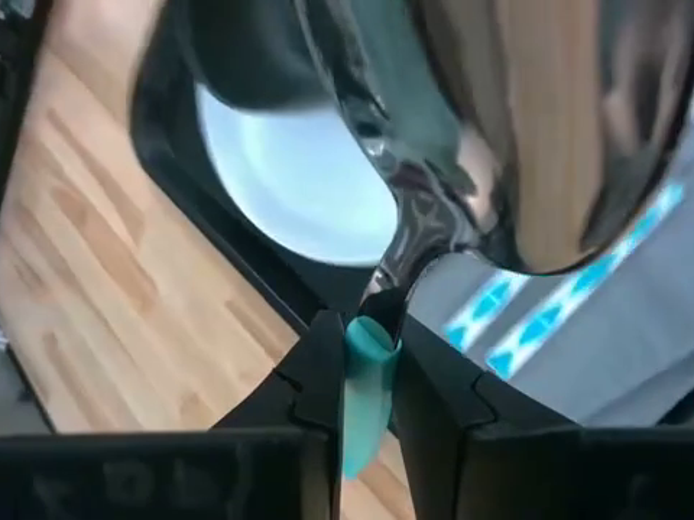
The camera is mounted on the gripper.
<question>In terms of distance from the camera, does the surface at (647, 262) exceed the surface at (36, 163)?</question>
<answer>No.</answer>
<question>Find the distance between the surface at (87, 75) and the camera. [inches]</question>
<answer>Approx. 19.2 inches.</answer>
<question>Estimate the distance between the camera and the surface at (407, 133). [inches]</question>
<answer>Approx. 3.3 inches.</answer>
<question>Camera distance of the surface at (693, 208), in inches?</question>
<answer>Approx. 8.0 inches.</answer>
<question>Which sits closer to the camera, the surface at (441, 383) or the surface at (97, 240), in this frame?</question>
<answer>The surface at (441, 383).</answer>
<question>The surface at (87, 75) from the surface at (97, 240), distance, in inches?</question>
<answer>Approx. 6.9 inches.</answer>
